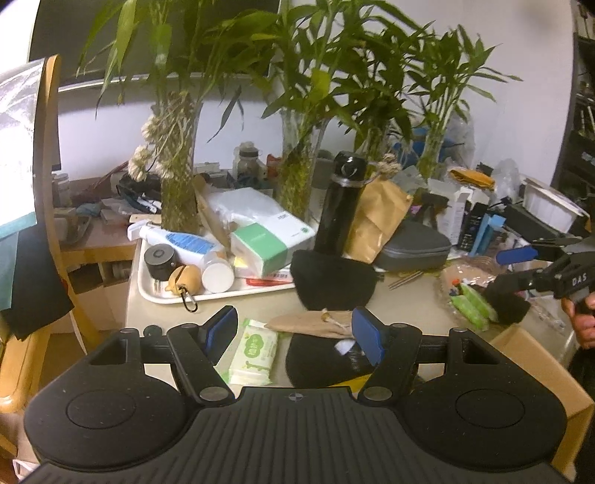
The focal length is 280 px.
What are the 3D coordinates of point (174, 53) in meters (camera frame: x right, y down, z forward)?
(-0.209, -0.337, 0.358)

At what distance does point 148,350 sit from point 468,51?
35.86 inches

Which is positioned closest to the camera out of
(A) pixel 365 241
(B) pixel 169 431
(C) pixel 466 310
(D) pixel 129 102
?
(B) pixel 169 431

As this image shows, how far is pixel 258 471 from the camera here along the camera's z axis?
0.124ft

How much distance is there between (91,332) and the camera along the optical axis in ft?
2.12

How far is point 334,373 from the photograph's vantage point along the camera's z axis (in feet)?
1.06

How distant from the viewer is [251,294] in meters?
0.48

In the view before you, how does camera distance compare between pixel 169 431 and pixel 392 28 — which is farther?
pixel 392 28

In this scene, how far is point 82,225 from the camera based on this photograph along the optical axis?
0.68 m

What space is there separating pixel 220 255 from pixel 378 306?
1.010 ft

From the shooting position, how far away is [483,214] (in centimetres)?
65.7

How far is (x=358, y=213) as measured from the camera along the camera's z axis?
2.016 ft

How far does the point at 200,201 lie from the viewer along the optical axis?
531 millimetres

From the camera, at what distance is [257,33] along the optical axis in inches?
13.83

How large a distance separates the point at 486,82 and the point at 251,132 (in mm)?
1299

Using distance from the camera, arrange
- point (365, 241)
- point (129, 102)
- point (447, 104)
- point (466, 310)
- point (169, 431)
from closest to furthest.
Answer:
point (169, 431)
point (466, 310)
point (365, 241)
point (447, 104)
point (129, 102)

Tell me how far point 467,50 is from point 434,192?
459 millimetres

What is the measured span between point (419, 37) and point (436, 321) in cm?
64.5

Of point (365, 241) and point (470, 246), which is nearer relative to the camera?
point (365, 241)

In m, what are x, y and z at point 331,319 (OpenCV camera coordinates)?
(0.048, 0.093, 0.351)

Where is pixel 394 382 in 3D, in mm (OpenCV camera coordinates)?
(26, 36, 64)

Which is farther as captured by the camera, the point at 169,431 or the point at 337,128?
the point at 337,128

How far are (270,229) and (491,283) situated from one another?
509 millimetres
